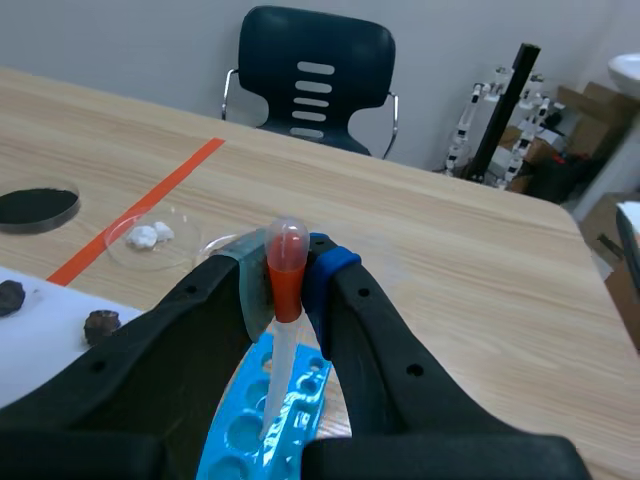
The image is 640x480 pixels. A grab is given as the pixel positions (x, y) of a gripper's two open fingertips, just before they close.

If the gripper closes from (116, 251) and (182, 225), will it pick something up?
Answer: Yes

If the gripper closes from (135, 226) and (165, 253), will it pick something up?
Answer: Yes

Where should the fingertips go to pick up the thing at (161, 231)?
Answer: [[118, 257], [180, 221]]

